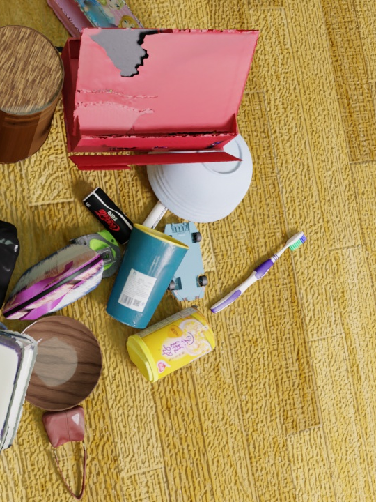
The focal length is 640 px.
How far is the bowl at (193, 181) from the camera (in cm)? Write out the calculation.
Opposite edges: (154, 193), (252, 159)
True size ≈ 14.1 cm
Size in pixels = √((252 - 154)² + (193 - 159)²) = 104 px
Depth = focal length × true size / size in pixels = 640 × 14.1 / 104 = 86.8 cm
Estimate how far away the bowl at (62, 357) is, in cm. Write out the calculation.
Opposite edges: (62, 315), (62, 410)
True size ≈ 12.2 cm
Size in pixels = 410 - 315 = 95 px
Depth = focal length × true size / size in pixels = 640 × 12.2 / 95 = 82.2 cm
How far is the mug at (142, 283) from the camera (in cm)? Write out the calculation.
Opposite edges: (163, 232), (120, 322)
True size ≈ 12.9 cm
Size in pixels = √((163 - 120)² + (322 - 232)²) = 100 px
Depth = focal length × true size / size in pixels = 640 × 12.9 / 100 = 82.6 cm
